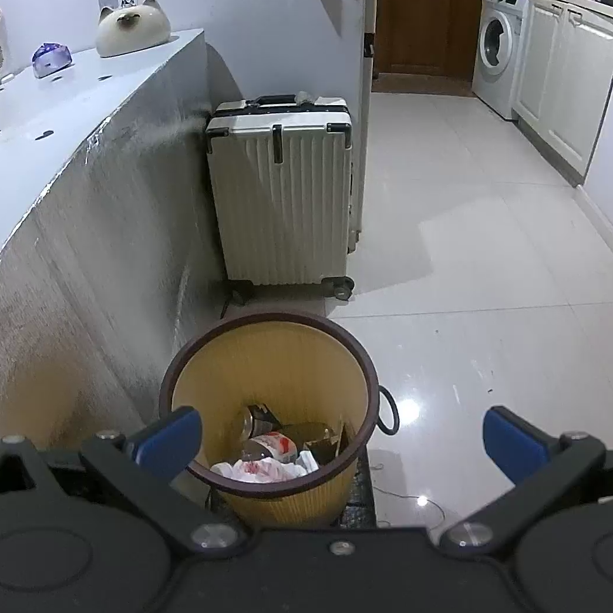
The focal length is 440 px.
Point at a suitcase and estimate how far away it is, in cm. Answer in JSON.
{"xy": [278, 155], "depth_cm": 96.6}
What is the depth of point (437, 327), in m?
1.237
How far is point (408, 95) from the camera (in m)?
2.685
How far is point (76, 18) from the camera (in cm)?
82.3
